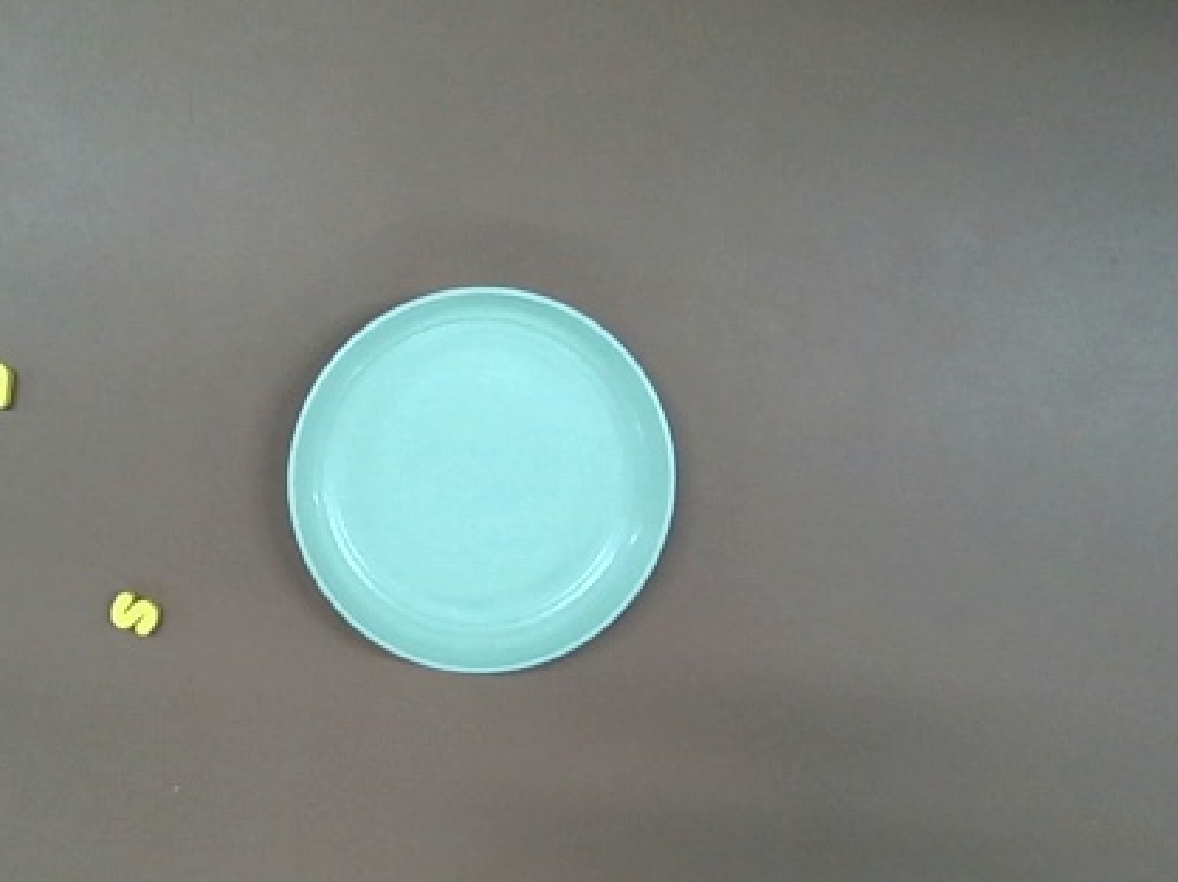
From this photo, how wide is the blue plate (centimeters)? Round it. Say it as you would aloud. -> Twenty centimetres.
